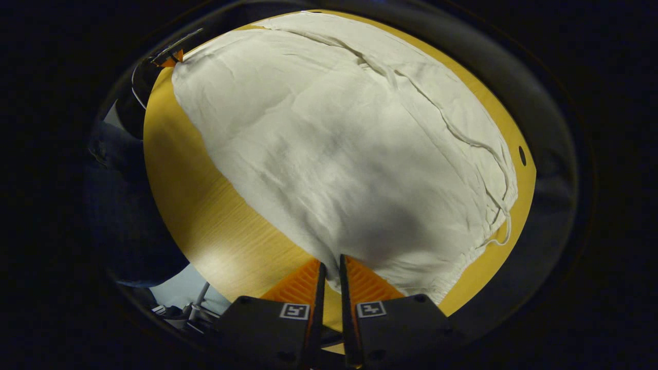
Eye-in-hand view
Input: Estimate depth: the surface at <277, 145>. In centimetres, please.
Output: About 14.1 cm.
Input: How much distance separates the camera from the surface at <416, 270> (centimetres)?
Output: It's 13.6 cm away.
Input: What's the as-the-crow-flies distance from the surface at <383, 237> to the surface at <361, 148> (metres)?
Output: Estimated: 0.094 m.
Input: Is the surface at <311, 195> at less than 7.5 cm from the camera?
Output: Nope
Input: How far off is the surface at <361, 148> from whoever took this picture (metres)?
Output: 0.145 m.
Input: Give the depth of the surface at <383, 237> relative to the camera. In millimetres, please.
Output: Close to 140 mm.
